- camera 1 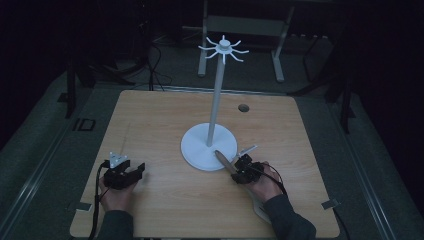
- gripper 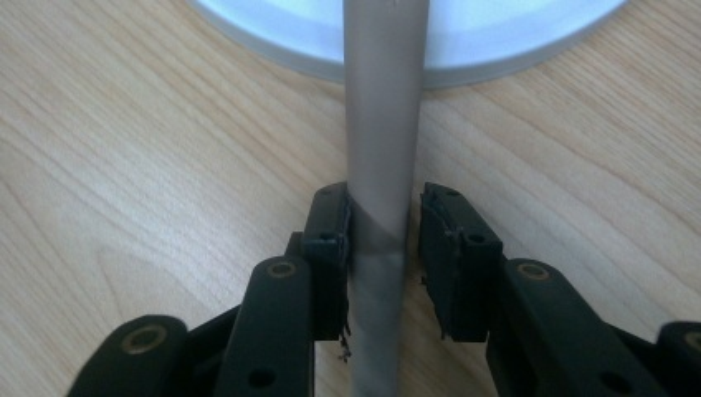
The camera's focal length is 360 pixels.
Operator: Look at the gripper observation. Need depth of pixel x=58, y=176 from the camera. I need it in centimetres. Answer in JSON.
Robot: {"estimate_cm": 11.7}
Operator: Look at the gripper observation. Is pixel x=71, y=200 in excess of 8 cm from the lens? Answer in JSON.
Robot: {"estimate": true}
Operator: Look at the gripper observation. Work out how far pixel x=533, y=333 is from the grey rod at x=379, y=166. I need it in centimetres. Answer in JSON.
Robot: {"estimate_cm": 4.2}
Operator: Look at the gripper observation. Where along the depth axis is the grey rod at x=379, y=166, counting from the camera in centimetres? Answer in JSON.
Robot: {"estimate_cm": 7.7}
